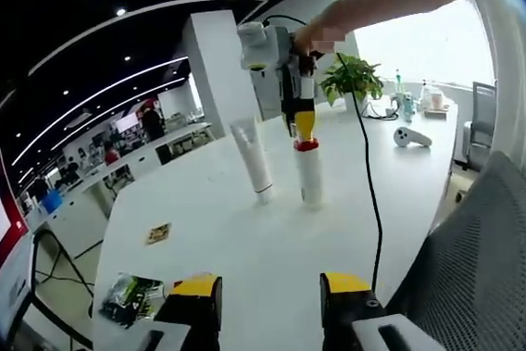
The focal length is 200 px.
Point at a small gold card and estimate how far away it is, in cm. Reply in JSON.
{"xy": [157, 234], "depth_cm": 41.5}
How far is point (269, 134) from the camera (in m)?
0.972
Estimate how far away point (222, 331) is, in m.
0.193
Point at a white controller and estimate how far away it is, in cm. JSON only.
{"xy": [404, 135], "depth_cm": 48.5}
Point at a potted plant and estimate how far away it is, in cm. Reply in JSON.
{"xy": [358, 80], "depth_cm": 87.3}
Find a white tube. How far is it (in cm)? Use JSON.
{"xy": [244, 129], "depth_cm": 36.3}
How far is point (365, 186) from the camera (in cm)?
39.5
